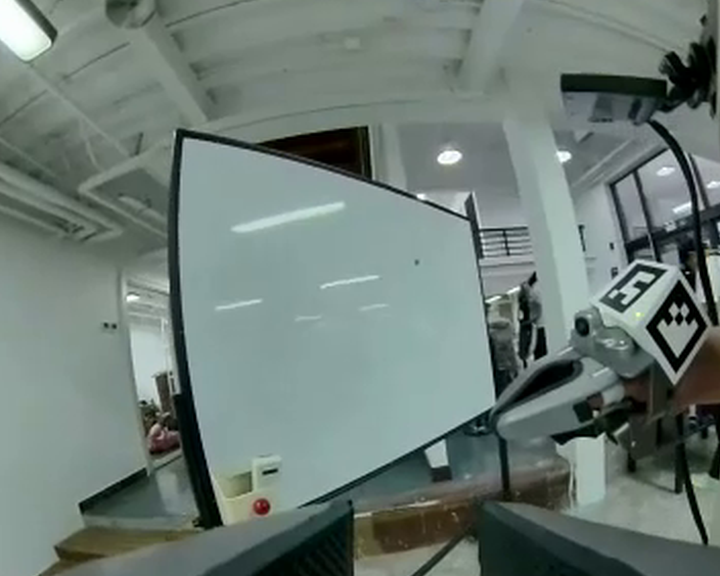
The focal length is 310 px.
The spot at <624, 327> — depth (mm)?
Approximately 174 millimeters
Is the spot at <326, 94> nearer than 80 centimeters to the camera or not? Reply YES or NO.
NO
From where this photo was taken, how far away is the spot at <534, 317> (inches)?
Approximately 123.2 inches
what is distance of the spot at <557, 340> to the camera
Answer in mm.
Approximately 1595 millimeters
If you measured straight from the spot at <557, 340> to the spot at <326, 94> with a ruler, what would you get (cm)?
Approximately 207.5 centimeters
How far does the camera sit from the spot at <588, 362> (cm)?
Approximately 19.8 centimeters
